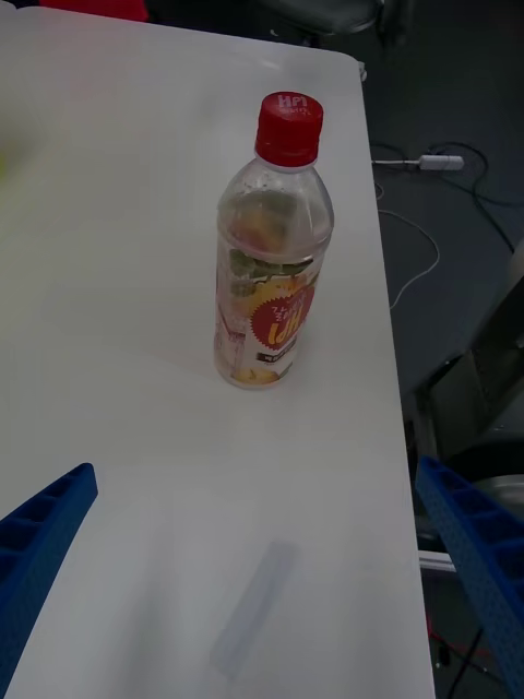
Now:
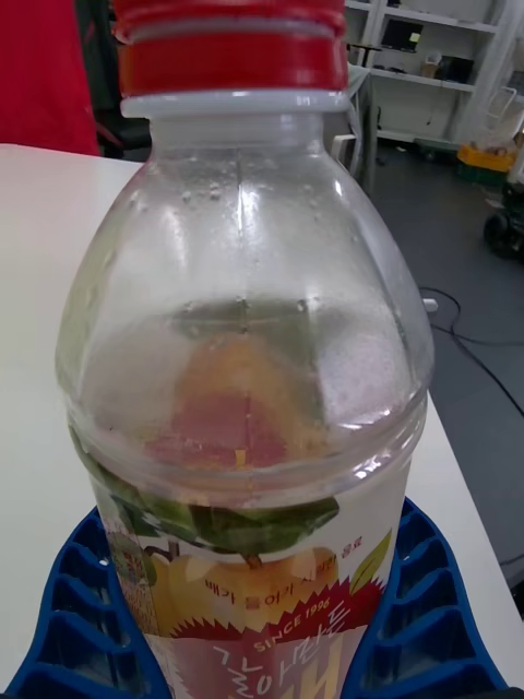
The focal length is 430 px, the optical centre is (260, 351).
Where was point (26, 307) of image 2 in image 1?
[105, 175]
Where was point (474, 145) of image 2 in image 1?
out of view
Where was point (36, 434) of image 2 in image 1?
[132, 258]
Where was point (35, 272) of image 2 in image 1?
[104, 147]
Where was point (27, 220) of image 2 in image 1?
[85, 97]
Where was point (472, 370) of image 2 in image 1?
[484, 232]
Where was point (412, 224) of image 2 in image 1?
[455, 64]
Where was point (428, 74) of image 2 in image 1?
out of view
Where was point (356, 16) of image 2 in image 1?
out of view
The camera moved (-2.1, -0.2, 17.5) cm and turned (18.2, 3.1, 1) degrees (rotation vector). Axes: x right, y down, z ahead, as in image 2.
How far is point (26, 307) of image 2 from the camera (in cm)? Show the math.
Match in image 1: (105, 175)
Lens distortion: small
With the camera's turn undone = (105, 175) rotated by (-18.2, -3.1, -1) degrees = (89, 321)
Disparity in x = 89 - 26 = 63 px
Pixels from centre = 89 - 260 = -171 px
Depth = (focal length * move right - pixels from centre * move ahead) / disparity = (430 * (-2.1) - (-171) * 17.5) / 63 = (-903 - (-2992.5)) / 63 = 2089.5 / 63 = 33.2 cm
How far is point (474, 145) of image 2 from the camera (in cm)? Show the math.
Match in image 1: out of view, so can't triangulate
Depth by eye ≈ 428.7 cm
